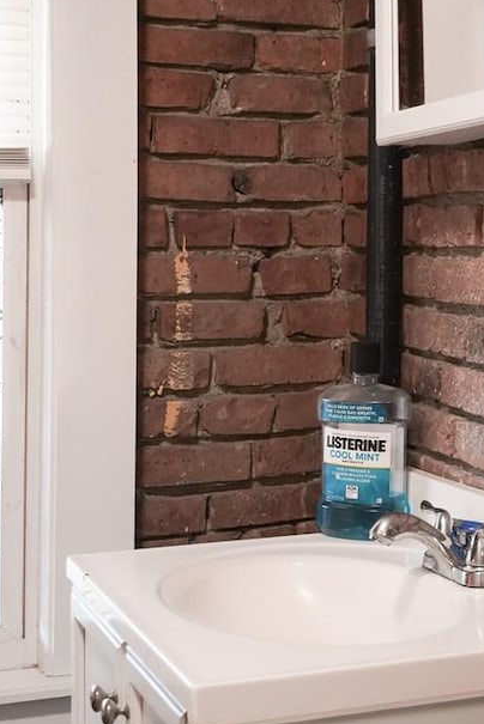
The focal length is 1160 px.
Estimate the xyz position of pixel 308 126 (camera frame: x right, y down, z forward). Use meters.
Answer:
(0.11, -0.39, 1.91)

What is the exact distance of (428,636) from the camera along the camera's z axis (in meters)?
1.25

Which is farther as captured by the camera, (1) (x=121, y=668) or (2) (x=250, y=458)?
(2) (x=250, y=458)

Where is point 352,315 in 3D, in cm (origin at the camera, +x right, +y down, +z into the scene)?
(19, -8, 195)

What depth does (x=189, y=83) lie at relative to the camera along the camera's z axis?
6.03 feet

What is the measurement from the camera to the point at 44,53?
178 cm

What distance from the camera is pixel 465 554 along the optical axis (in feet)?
4.74

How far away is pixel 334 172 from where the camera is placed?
76.1 inches

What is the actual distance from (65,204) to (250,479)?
1.76 feet

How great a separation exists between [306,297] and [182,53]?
1.45ft

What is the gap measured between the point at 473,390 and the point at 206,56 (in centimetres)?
68

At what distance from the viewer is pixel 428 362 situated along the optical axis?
5.84ft

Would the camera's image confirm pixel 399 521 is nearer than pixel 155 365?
Yes

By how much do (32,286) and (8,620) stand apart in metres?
0.53

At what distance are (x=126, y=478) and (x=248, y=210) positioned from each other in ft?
1.56

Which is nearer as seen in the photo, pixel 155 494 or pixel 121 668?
pixel 121 668

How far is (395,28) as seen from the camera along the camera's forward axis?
62.8 inches

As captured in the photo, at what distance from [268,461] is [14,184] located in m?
0.60

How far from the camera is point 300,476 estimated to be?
1.94 m

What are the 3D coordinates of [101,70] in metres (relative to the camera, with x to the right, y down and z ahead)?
(-0.22, -0.45, 1.77)

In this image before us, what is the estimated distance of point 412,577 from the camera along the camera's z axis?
1498mm
